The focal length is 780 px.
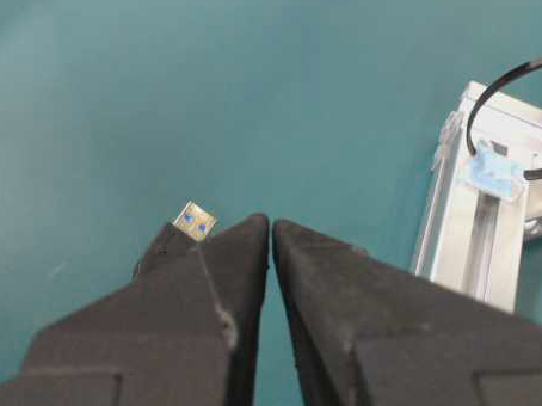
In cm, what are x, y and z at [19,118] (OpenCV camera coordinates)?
(-9.1, -3.0, 27.9)

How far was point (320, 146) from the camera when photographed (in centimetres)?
31.0

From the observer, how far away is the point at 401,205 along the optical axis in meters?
0.301

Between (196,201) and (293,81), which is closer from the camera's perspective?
(196,201)

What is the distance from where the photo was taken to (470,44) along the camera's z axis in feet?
1.237

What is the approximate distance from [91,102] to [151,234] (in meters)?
0.063

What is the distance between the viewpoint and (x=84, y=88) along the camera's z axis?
29.6 cm

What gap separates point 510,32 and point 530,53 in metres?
0.015

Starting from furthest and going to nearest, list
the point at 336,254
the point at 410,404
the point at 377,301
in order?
the point at 336,254
the point at 377,301
the point at 410,404

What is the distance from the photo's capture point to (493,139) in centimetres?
29.7

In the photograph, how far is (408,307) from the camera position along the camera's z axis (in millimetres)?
87

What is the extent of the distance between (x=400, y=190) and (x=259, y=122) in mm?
62

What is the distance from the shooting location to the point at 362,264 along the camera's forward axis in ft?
0.354

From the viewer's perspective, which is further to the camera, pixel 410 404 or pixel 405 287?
pixel 405 287

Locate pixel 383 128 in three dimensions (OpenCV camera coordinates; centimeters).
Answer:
(4.7, -3.1, 32.6)

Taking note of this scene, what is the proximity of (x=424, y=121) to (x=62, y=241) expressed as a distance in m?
0.164

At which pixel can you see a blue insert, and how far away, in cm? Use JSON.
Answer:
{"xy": [197, 221], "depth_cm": 27.0}

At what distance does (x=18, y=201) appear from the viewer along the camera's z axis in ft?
0.844
